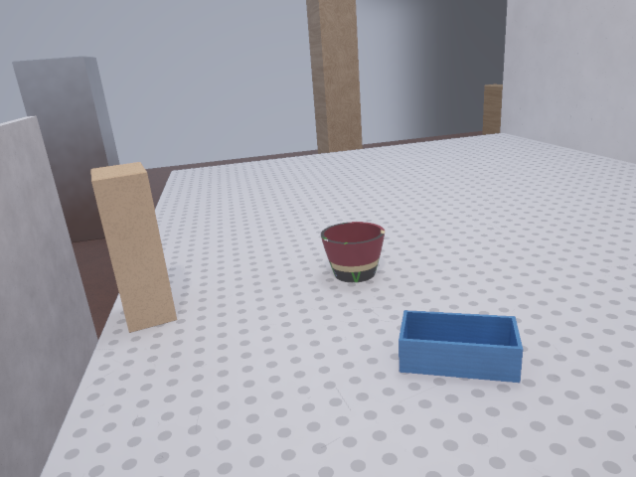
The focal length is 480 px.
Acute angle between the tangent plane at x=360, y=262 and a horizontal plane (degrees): 75°
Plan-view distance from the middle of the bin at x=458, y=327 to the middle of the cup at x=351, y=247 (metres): 0.17 m
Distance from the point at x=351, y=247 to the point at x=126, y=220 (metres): 0.19 m
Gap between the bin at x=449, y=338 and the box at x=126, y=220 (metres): 0.20 m
